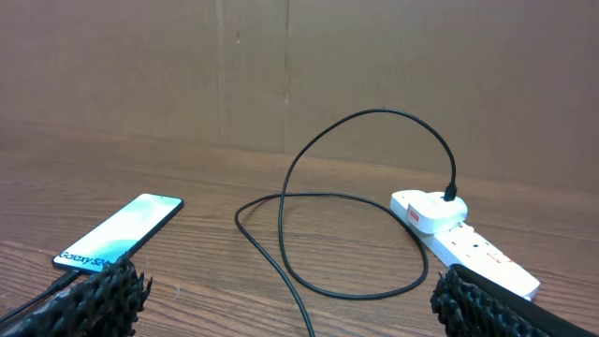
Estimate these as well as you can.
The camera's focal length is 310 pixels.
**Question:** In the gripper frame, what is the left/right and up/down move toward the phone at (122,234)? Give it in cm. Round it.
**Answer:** Move the gripper 22 centimeters left and 17 centimeters down.

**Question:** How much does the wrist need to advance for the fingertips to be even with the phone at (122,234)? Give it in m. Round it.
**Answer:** About 0.24 meters, forward only.

